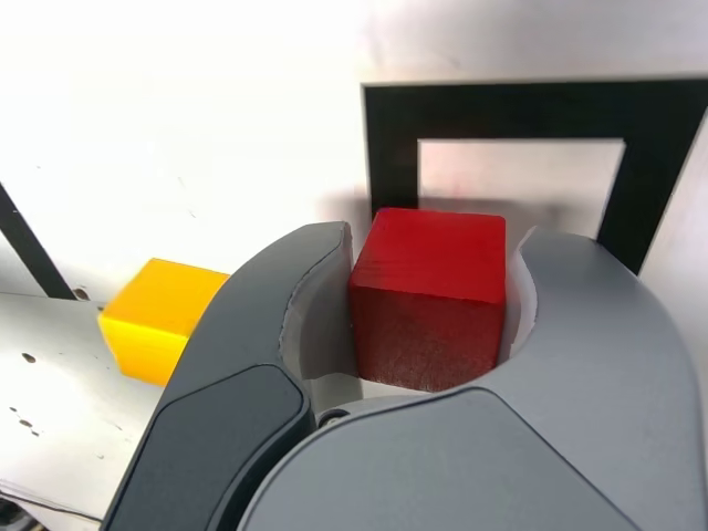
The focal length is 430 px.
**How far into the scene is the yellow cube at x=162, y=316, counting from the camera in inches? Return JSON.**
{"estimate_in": 7.0}

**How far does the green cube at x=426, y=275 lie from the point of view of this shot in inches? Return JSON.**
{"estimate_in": null}

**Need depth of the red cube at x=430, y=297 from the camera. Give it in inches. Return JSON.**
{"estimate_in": 4.2}

